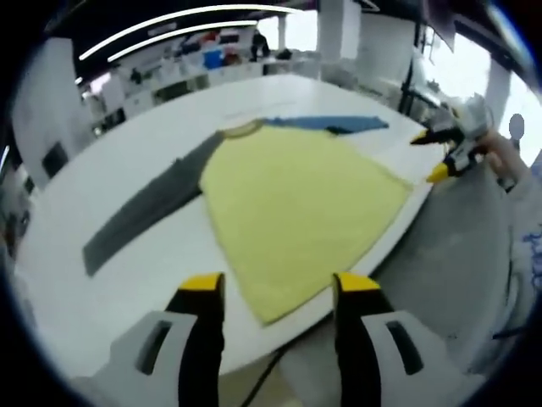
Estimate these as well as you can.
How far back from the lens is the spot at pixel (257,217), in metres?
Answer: Roughly 0.267 m.
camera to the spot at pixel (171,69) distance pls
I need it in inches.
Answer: Roughly 59.7 in.
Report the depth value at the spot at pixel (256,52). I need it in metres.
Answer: Roughly 2.079 m.
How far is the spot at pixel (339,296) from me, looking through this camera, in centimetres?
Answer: Roughly 8.2 cm.
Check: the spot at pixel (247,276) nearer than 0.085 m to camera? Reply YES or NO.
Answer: NO.
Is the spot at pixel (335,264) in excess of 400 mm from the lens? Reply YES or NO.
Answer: NO.
